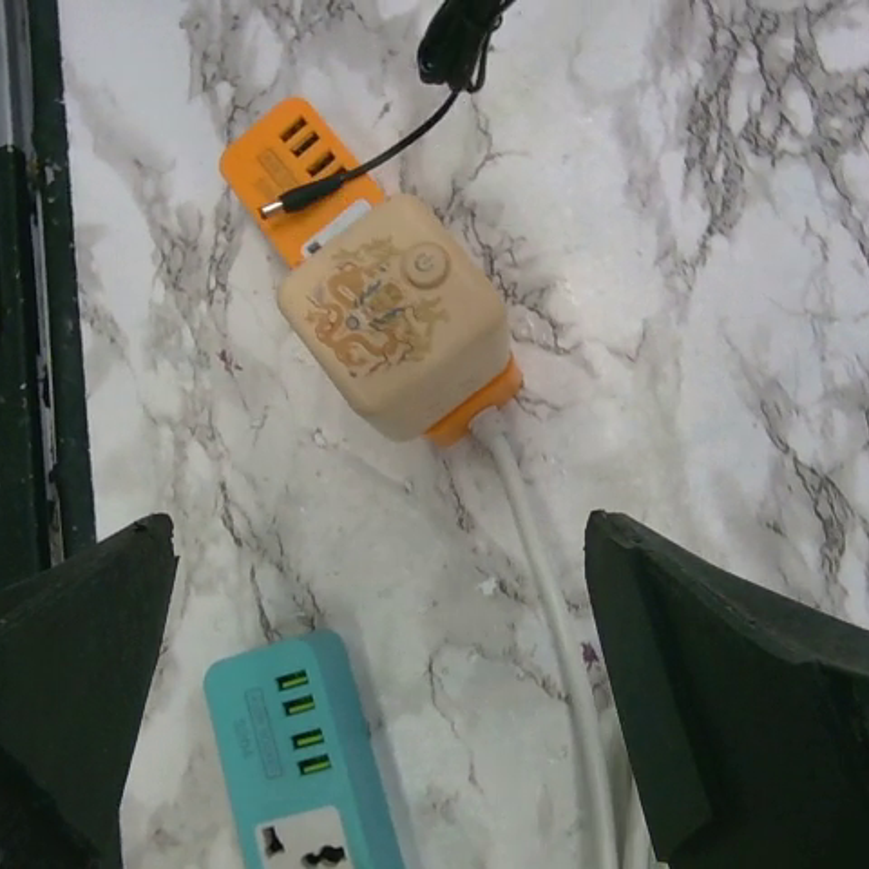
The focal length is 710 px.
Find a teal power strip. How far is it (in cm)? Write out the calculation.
Location: (306, 795)
Endpoints: (226, 784), (370, 746)
Span in pixels = sqrt((370 - 226)^2 + (784 - 746)^2) = 149 px
Real span: about 5.6 cm
Distance from the camera = focal length * real span / span in pixels = 710 * 5.6 / 149 = 26.7 cm
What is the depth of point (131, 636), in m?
0.125
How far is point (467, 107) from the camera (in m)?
0.319
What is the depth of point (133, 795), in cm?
30.6
